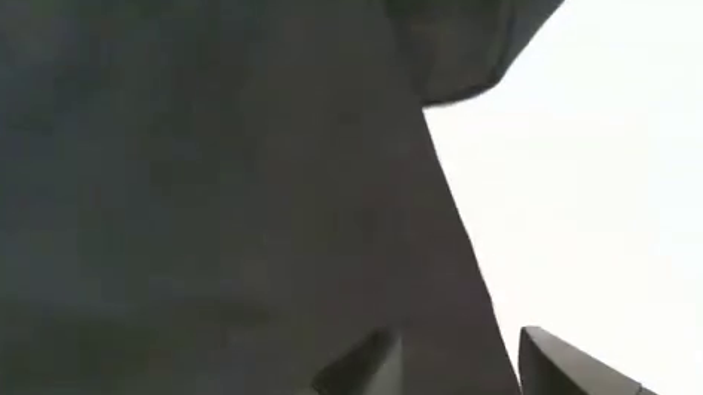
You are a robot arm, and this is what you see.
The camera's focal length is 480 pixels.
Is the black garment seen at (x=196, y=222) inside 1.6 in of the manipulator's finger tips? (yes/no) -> No
